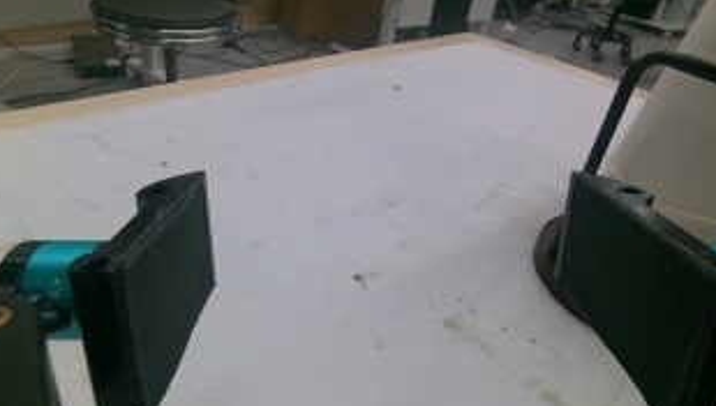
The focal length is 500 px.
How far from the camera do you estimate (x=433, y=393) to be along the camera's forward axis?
8.14 inches

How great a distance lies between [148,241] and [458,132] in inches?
14.89

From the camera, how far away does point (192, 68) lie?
7.188 feet

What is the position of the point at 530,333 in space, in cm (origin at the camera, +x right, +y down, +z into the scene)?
(8.2, 6.2, 24.3)

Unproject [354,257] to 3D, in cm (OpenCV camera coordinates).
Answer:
(-0.2, 2.9, 27.2)

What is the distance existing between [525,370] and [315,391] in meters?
0.094

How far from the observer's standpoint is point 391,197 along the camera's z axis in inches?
12.88

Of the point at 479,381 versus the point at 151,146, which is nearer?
the point at 479,381

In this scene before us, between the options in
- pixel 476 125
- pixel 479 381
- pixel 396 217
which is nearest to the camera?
pixel 479 381

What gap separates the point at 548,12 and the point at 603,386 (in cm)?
427.6

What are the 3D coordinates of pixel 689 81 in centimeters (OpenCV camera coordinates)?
(14.2, -5.2, 21.7)

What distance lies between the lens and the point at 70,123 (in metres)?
0.348

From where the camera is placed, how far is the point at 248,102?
420 millimetres

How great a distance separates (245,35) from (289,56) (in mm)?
364

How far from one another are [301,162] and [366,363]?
0.172m

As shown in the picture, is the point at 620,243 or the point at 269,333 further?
the point at 269,333

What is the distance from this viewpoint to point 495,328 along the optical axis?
0.242 metres

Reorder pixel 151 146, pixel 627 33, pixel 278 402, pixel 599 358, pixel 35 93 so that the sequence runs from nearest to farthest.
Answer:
pixel 278 402, pixel 599 358, pixel 151 146, pixel 35 93, pixel 627 33

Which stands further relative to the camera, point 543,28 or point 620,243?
point 543,28

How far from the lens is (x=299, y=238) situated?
27.7 centimetres

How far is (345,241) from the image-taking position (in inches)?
11.10

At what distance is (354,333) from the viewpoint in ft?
0.744

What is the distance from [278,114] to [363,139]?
7.5cm
